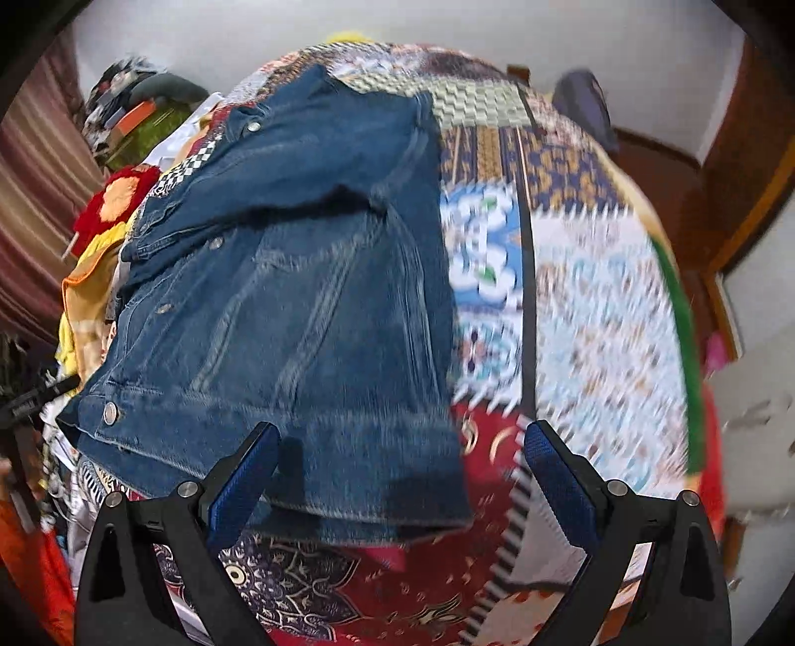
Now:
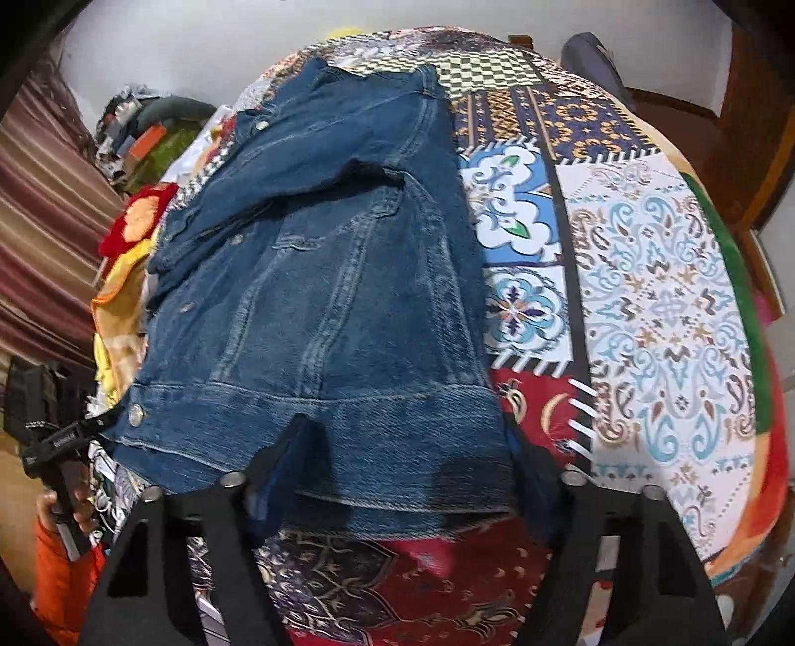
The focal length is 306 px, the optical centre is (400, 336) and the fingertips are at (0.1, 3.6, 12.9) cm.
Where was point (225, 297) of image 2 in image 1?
[205, 306]
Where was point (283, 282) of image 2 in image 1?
[263, 301]
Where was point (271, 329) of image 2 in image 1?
[249, 345]
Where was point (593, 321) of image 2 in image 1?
[544, 368]
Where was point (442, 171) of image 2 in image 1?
[424, 209]
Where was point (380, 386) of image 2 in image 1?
[352, 410]
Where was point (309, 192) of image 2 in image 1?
[292, 208]
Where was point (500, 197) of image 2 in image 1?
[473, 238]
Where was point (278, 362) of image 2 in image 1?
[255, 378]
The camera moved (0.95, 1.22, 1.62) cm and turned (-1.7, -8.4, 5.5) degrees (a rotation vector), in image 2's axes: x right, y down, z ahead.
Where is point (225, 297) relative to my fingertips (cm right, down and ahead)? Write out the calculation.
In image 1: (205, 306)
Lens distortion: too large to triangulate
Depth ≈ 20.5 cm
Right of the camera ≈ -13.4 cm
Down from the camera ≈ -2.9 cm
From the fingertips = (right, down, depth) - fingertips = (-13.4, -2.9, 20.5) - (0.1, 3.6, 12.9) = (-13.5, -6.5, 7.6) cm
Between the fingers? no
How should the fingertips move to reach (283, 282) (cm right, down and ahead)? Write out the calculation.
In image 1: (263, 301)
Lens distortion: too large to triangulate
Depth ≈ 19.6 cm
Right of the camera ≈ -8.0 cm
Down from the camera ≈ -3.7 cm
From the fingertips = (right, down, depth) - fingertips = (-8.0, -3.7, 19.6) - (0.1, 3.6, 12.9) = (-8.1, -7.3, 6.7) cm
Between the fingers? no
